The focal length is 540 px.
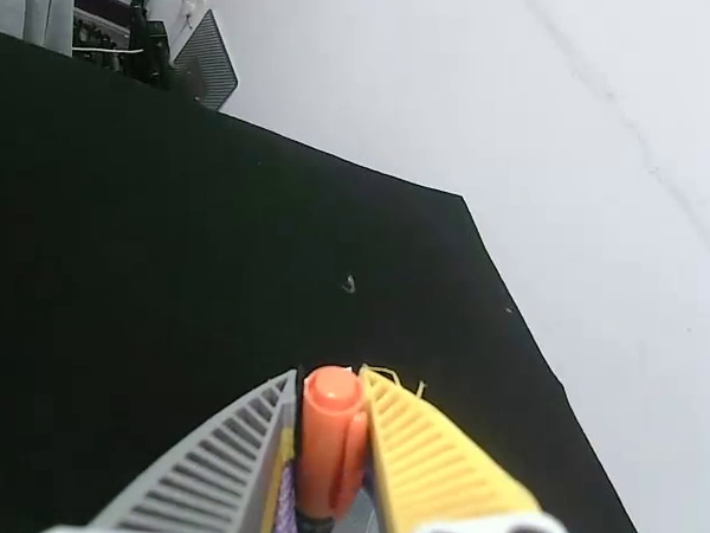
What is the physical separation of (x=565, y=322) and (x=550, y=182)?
17.7cm

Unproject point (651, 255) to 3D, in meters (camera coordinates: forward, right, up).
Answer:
(0.607, 0.328, 0.013)

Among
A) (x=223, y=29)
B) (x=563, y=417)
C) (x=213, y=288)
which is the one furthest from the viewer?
(x=223, y=29)

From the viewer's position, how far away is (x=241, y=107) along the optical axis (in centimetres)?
115.3

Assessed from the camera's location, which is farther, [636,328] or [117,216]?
[636,328]

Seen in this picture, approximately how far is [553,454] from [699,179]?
1.082 ft

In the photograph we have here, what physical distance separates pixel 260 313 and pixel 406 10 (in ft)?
2.261

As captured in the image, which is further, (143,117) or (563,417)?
(563,417)

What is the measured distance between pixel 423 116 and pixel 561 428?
1.605 ft

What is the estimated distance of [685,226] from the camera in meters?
0.588

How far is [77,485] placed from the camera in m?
0.250

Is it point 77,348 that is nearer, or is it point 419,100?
point 77,348

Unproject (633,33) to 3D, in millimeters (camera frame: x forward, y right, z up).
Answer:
(645, 331, 277)

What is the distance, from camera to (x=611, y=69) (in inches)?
25.87

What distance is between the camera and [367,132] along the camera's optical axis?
2.980 ft

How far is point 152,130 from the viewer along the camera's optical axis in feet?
1.347

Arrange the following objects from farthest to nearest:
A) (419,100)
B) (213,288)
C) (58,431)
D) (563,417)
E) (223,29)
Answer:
1. (223,29)
2. (419,100)
3. (563,417)
4. (213,288)
5. (58,431)

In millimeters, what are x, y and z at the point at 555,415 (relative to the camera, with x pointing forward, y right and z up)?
(591, 216, -160)

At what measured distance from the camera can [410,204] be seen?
0.635 meters

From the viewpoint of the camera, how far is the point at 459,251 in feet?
2.143

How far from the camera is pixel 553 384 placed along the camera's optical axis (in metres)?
0.628

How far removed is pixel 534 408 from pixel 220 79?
0.989 meters

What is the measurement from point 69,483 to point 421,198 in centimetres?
50.5
